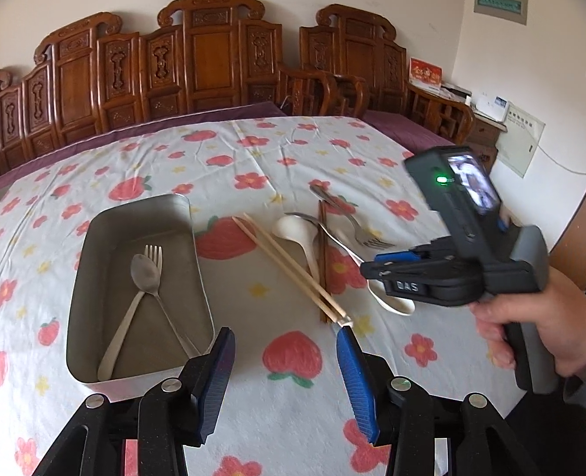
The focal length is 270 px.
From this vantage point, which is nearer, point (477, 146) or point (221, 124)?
point (221, 124)

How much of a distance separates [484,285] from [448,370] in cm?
11.8

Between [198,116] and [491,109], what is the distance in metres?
1.774

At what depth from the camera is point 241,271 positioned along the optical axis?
27.8 centimetres

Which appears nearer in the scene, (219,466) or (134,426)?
(134,426)

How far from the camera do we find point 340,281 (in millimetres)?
278

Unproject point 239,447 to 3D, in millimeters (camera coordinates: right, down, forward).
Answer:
(-38, 149, 148)

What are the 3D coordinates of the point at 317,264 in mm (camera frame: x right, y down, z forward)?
(27, 29, 291)

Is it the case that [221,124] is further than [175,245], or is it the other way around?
[221,124]

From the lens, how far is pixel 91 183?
0.408 meters

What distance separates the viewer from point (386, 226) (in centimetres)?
36.2

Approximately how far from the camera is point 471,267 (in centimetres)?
14.7

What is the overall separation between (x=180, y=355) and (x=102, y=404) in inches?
6.08

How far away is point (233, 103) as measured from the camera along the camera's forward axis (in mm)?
1188

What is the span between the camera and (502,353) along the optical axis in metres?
0.153

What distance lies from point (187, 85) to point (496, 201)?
1320 millimetres

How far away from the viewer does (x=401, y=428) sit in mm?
54
